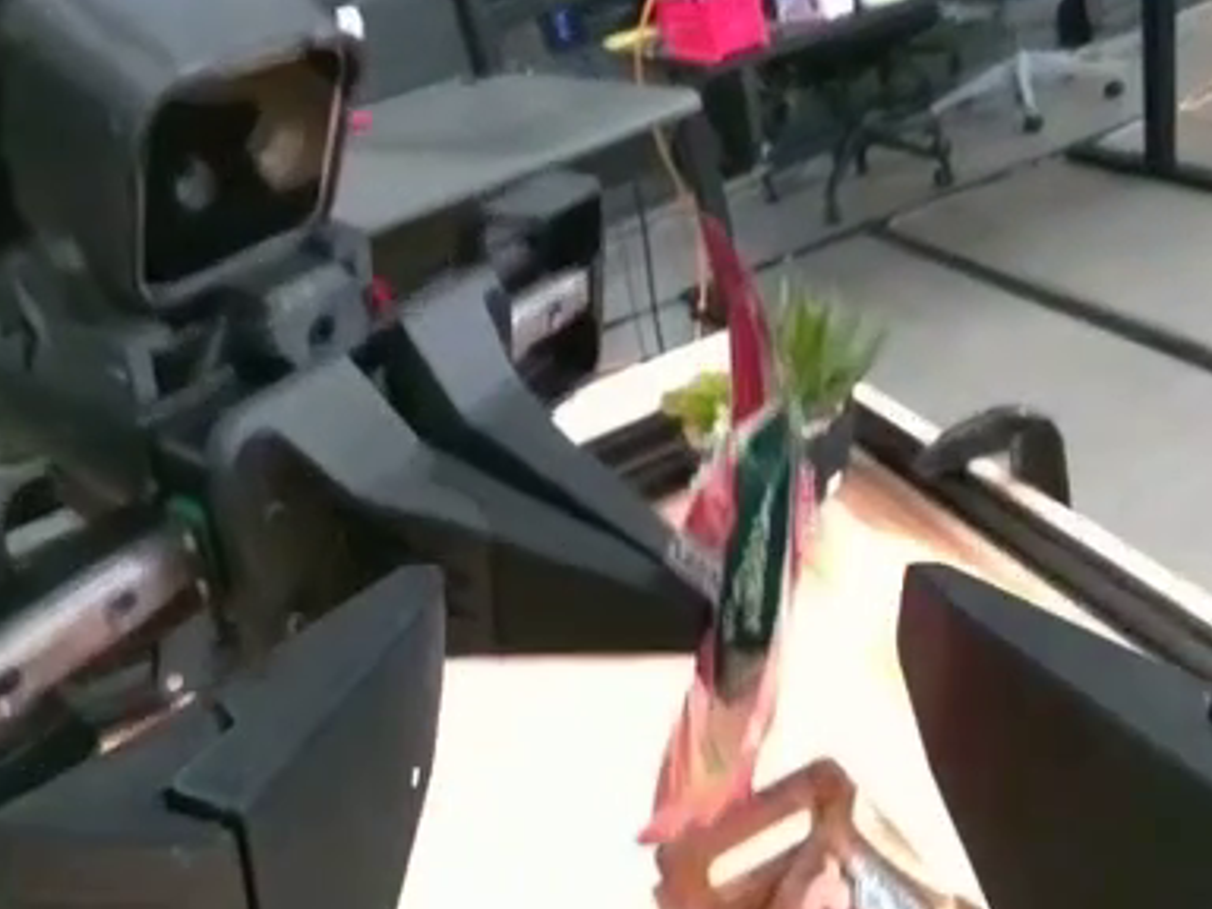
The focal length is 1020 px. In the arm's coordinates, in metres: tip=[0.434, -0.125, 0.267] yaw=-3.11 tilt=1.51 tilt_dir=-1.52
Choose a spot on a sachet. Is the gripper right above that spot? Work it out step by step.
Sachet: at (740, 541)
Spot straight below the gripper: (716, 675)
Error right in the picture ≈ 0.006 m
Error up in the picture ≈ 0.006 m
Picture right, in the arm's axes = (cos(yaw), sin(yaw)) = (cos(-3.11), sin(-3.11)) = (-1.000, -0.032)
Picture up, in the arm's axes = (-sin(yaw), cos(yaw)) = (0.032, -1.000)
Move = error right * picture right + error up * picture up = 0.006 * (-1.000, -0.032) + 0.006 * (0.032, -1.000) = (-0.006, -0.006) m
Target = tip + move = (0.434, -0.125) + (-0.006, -0.006) = (0.428, -0.131) m
Distance to move = sqrt((-0.006)^2 + (-0.006)^2) = 0.008 m
Lined up (within 0.02 m)? 0.008 < 0.02, so yes
